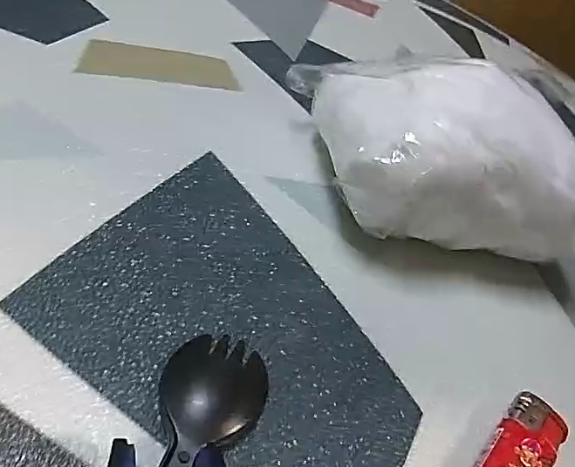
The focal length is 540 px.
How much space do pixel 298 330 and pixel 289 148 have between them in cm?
10.2

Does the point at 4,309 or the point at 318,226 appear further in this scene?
the point at 318,226

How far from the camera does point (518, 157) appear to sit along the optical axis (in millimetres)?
179

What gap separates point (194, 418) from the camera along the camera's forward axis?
130 millimetres

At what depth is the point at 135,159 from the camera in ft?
0.684

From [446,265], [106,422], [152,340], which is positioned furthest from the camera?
[446,265]

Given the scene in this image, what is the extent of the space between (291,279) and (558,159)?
4.45 inches

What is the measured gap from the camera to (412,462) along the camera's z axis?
0.458 feet

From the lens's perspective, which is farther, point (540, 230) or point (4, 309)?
point (540, 230)

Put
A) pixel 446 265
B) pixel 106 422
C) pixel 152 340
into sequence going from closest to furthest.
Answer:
pixel 106 422 → pixel 152 340 → pixel 446 265

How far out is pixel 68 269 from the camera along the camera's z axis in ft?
0.520

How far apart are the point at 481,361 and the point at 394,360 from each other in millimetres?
35

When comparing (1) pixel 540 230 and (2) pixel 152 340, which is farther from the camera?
(1) pixel 540 230

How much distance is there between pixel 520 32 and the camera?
0.652 meters

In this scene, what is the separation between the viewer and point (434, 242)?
194 millimetres

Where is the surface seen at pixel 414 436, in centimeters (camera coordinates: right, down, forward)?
(3.9, 5.7, 14.7)

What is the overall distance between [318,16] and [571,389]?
327 millimetres

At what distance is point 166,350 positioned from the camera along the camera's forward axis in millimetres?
146

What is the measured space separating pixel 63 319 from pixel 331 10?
36.8 centimetres

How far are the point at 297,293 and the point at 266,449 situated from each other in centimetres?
5.7

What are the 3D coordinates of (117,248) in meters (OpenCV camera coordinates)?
(-0.055, 0.004, 0.170)

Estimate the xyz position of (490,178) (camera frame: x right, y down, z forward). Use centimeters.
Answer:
(7.1, -2.1, 17.7)

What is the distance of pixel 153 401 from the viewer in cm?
13.3
